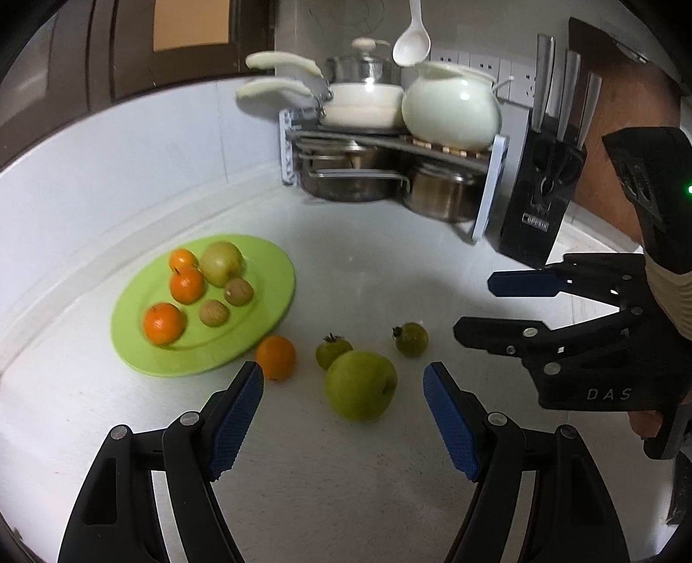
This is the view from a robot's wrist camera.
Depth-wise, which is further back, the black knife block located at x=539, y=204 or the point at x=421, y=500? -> The black knife block located at x=539, y=204, I'd say.
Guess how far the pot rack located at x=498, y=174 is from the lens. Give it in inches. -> That's 12.0 inches.
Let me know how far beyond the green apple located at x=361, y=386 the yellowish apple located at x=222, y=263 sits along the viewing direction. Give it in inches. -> 4.0 inches, approximately.
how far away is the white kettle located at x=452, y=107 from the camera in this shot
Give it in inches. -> The depth is 11.2 inches.
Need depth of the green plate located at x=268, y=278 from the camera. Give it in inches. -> Around 11.1 inches.
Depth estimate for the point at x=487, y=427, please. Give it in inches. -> About 2.6 inches from the camera.
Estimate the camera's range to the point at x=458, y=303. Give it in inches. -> 11.0 inches or so.
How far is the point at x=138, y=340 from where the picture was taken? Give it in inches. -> Roughly 8.0 inches.
